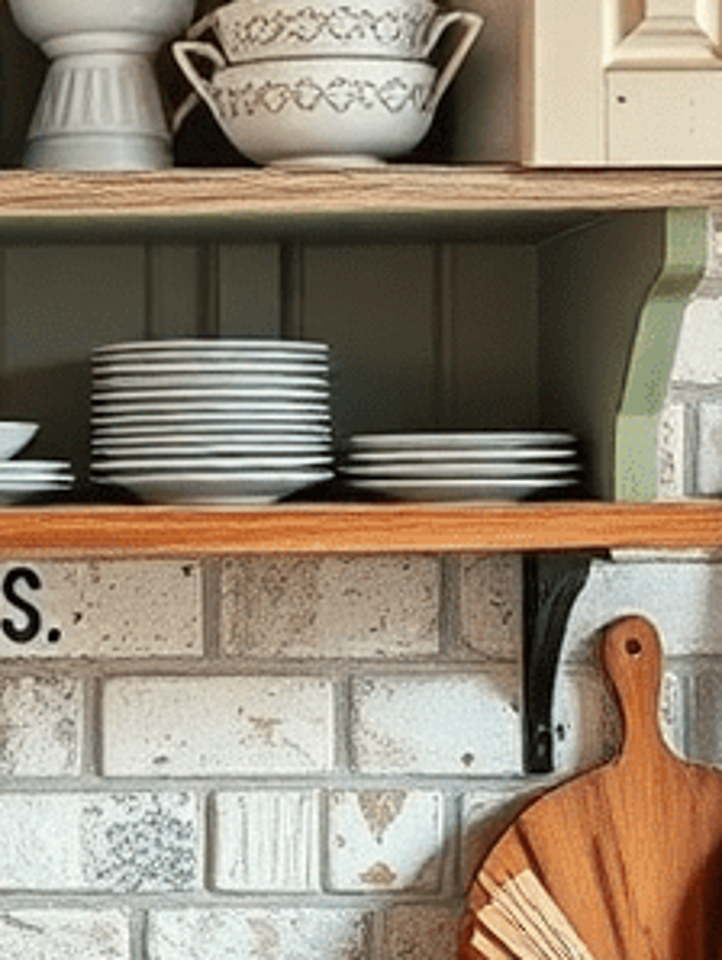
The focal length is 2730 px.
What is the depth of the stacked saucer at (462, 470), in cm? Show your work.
Edge pixels: (342, 465), (584, 465)
Real size ≈ 18.2 cm
Apparent size = 584 − 342 = 242 px
Depth = focal length × real size ÷ apparent size = 2730 × 18.2 ÷ 242 = 205.3 cm
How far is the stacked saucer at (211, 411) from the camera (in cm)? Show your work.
Edge pixels: (91, 420), (331, 420)
Real size ≈ 18.0 cm
Apparent size = 331 − 91 = 240 px
Depth = focal length × real size ÷ apparent size = 2730 × 18.0 ÷ 240 = 204.8 cm
